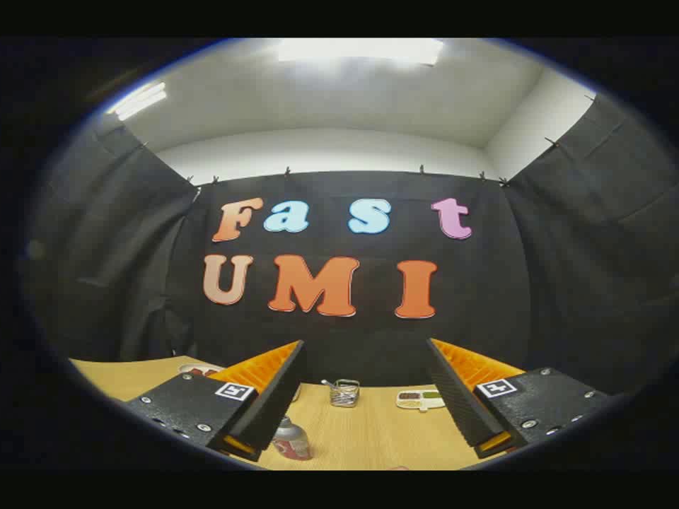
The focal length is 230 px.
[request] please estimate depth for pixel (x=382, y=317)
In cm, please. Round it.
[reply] 97
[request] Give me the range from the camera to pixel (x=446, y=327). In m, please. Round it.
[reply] 0.92
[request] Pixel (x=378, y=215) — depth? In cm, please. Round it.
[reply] 116
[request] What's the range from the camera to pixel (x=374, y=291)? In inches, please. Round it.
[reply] 40
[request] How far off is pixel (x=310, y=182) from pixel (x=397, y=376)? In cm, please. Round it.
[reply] 124
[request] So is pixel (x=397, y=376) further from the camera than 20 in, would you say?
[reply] Yes
